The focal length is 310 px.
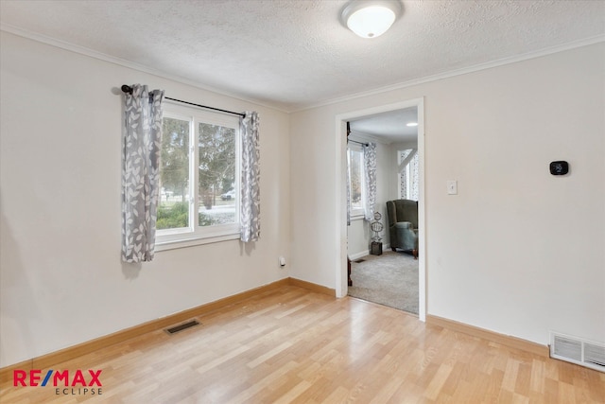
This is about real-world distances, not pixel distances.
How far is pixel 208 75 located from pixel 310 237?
2.17 m

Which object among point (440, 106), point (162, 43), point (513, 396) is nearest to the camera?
point (513, 396)

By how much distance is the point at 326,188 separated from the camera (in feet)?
12.3

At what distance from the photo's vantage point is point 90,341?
2387mm

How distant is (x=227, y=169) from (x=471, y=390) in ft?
9.45

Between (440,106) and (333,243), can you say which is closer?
(440,106)

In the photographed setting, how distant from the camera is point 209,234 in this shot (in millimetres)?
3240

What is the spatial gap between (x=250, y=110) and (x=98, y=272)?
7.44ft

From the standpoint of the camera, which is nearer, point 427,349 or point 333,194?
point 427,349

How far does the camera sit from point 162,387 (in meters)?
1.97

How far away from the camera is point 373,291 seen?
382 centimetres

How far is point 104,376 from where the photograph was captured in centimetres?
209

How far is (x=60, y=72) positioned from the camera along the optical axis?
2.25 metres

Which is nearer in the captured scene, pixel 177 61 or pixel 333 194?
pixel 177 61

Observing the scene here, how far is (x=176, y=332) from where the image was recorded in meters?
2.74

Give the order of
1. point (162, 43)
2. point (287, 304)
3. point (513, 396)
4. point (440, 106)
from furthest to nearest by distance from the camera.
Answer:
point (287, 304) → point (440, 106) → point (162, 43) → point (513, 396)

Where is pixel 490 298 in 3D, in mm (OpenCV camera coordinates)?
(1588, 816, 2594)

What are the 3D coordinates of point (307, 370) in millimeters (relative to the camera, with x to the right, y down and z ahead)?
(36, 1180, 2150)

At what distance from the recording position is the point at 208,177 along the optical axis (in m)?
3.25

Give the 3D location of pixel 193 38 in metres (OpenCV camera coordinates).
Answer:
(-0.77, -1.16, 2.17)

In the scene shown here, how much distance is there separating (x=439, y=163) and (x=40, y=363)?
352 cm

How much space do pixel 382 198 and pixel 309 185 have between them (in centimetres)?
306

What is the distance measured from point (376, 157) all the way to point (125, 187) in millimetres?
4857
